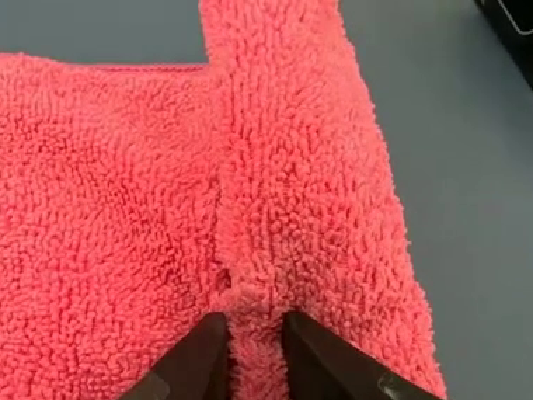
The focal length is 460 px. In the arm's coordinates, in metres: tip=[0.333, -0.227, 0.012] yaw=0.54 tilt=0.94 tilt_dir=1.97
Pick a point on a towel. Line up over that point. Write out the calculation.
Towel: at (250, 287)
Where the gripper would land: (254, 335)
Gap right in the picture ≈ -0.003 m
Gap up in the picture ≈ 0.007 m
Picture right, in the arm's axes = (cos(yaw), sin(yaw)) = (cos(0.54), sin(0.54)) = (0.858, 0.514)
Picture up, in the arm's axes = (-sin(yaw), cos(yaw)) = (-0.514, 0.858)
Move = gap right * picture right + gap up * picture up = -0.003 * (0.858, 0.514) + 0.007 * (-0.514, 0.858) = (-0.006, 0.004) m
New position = tip + move = (0.333, -0.227) + (-0.006, 0.004) = (0.327, -0.223) m
Distance to move = sqrt((-0.006)^2 + 0.004^2) = 0.007 m
Already lined up (within 0.02 m)? 0.007 < 0.02, so yes
